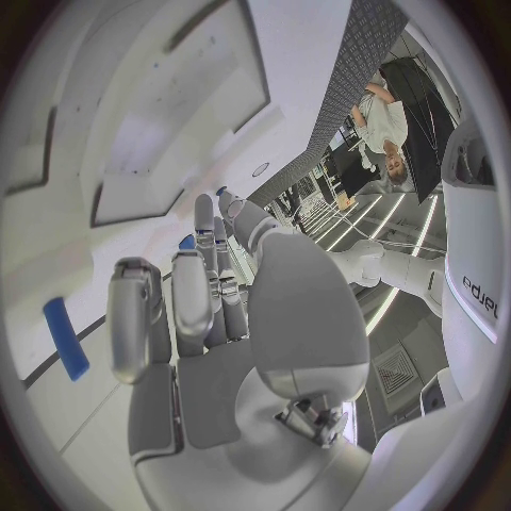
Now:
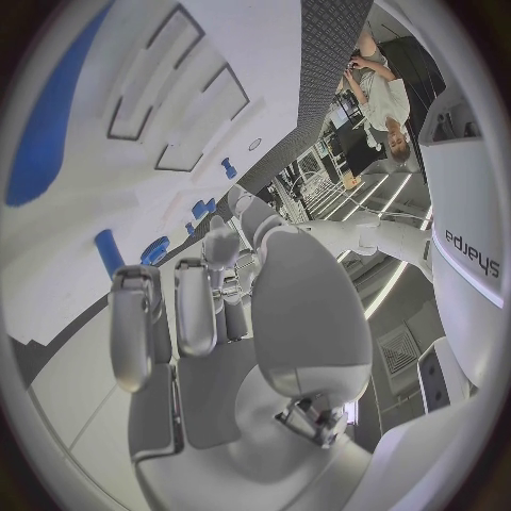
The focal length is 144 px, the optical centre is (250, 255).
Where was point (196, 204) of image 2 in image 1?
[184, 239]
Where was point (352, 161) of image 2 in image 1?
[347, 182]
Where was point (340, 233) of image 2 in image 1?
[343, 265]
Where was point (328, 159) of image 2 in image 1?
[323, 179]
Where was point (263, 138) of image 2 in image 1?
[271, 163]
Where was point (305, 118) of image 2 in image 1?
[317, 138]
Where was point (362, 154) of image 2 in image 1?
[356, 176]
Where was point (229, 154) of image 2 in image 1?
[227, 182]
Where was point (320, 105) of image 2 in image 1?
[333, 127]
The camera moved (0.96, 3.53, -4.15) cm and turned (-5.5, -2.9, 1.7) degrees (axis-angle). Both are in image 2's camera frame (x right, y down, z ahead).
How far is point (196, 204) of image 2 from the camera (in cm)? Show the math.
Match in image 1: (184, 239)
Lens distortion: too large to triangulate
Depth by eye ≈ 22.5 cm
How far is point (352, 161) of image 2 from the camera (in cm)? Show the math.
Match in image 1: (347, 182)
Lens distortion: too large to triangulate
Depth by eye ≈ 209.5 cm
